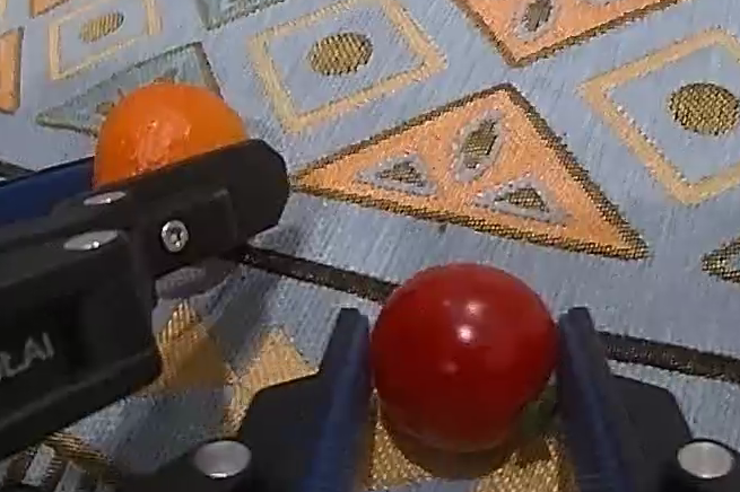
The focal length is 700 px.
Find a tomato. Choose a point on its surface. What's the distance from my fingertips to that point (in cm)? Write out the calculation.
Where the fingertips would meet: at (465, 349), depth ≈ 12.9 cm
Tomato: at (462, 356), depth ≈ 10.7 cm
Ahead = object depth - fingertip depth = 10.7 - 12.9 = -2.2 cm
Right of the fingertips ≈ -0.1 cm
Down from the fingertips ≈ -0.5 cm
Distance = √(ahead² + right² + down²) = √((-2.2)² + (-0.1)² + (-0.5)²) = 2.3 cm
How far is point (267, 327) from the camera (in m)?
0.14
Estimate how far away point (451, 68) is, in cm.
18.3
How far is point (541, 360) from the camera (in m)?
0.11
